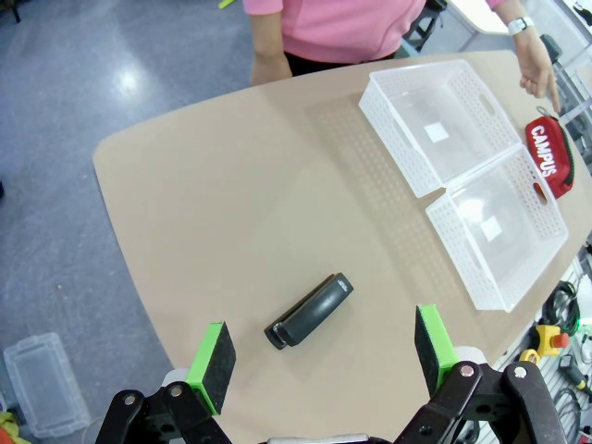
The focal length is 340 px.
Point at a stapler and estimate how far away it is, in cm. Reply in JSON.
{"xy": [310, 312], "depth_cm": 37.8}
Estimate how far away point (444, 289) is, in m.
0.492
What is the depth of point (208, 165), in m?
0.450
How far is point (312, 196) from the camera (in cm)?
47.7
